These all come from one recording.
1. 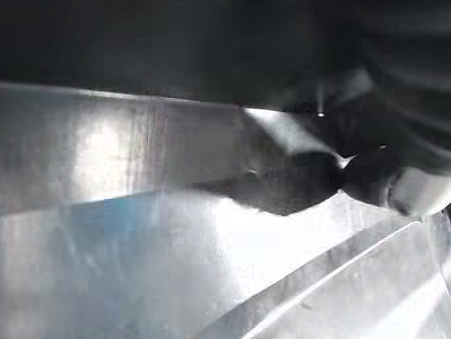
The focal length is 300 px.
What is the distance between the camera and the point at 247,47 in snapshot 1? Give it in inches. The camera is 3.1 in from the point at 247,47 in snapshot 1.
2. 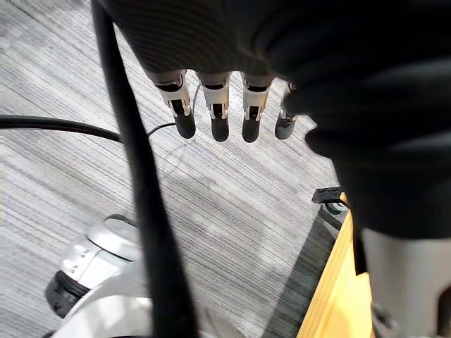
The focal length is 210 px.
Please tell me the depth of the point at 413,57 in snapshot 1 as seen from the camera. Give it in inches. I'd estimate 2.4 in.
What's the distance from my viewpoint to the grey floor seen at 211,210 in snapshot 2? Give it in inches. The depth is 24.7 in.
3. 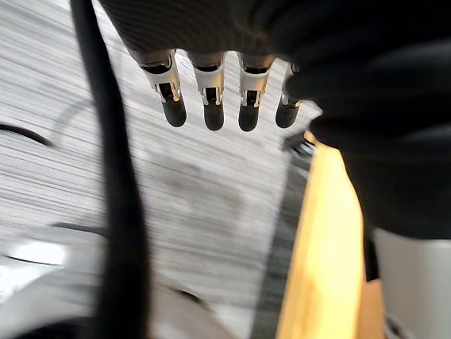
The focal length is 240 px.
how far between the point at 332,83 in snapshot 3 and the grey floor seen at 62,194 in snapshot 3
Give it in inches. roughly 23.9 in
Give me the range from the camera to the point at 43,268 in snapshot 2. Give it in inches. The camera is 18.7 in from the point at 43,268 in snapshot 2.
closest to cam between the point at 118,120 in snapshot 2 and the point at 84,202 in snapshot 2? The point at 118,120 in snapshot 2 is closer to the camera.
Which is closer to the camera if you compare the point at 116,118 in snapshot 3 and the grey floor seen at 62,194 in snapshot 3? It looks like the point at 116,118 in snapshot 3 is nearer.
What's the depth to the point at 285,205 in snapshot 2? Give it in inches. 28.3 in.
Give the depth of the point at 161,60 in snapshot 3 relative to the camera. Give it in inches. Its depth is about 4.3 in.
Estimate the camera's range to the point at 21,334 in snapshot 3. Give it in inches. Approximately 5.7 in.
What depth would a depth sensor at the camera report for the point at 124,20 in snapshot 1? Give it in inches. 2.5 in.
